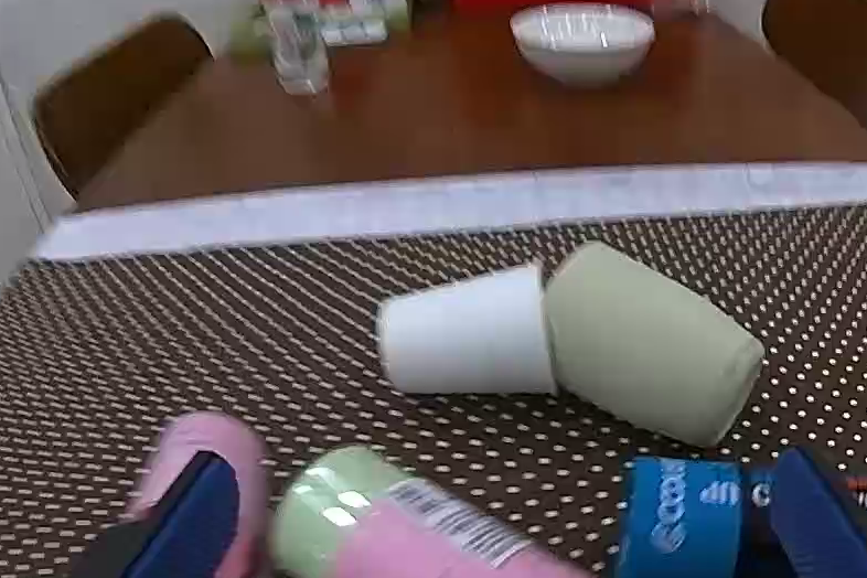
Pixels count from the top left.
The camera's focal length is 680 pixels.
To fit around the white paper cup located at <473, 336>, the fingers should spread 59 mm.
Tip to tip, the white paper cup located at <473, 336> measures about 89 mm.
